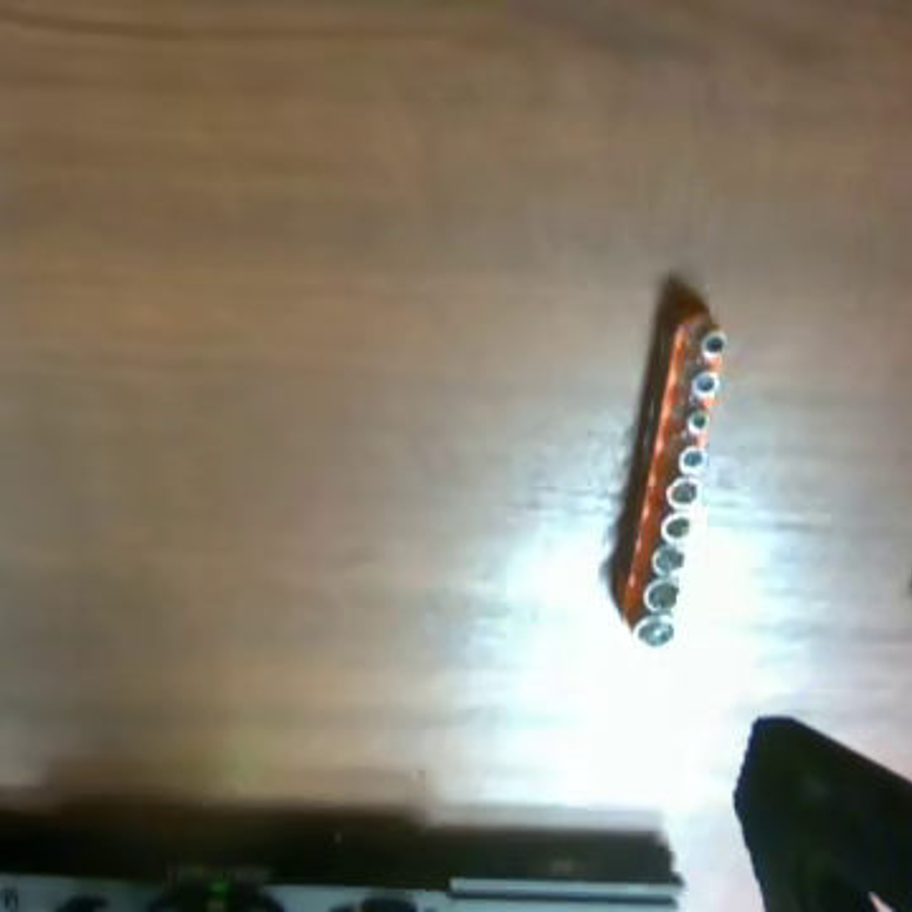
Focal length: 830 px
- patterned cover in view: No
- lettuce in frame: No
